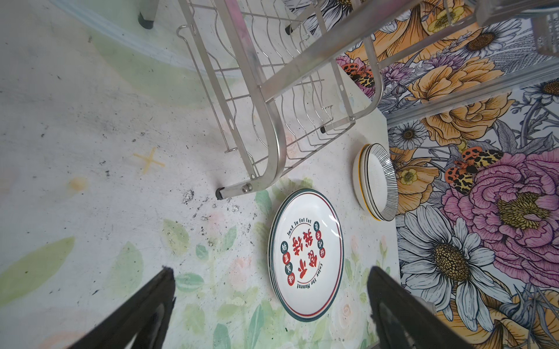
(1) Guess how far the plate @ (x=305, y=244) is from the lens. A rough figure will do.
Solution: 36cm
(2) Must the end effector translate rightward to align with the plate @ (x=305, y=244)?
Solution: yes
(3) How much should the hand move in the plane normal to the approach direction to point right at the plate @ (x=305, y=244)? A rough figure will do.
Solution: right: 6cm / down: 19cm
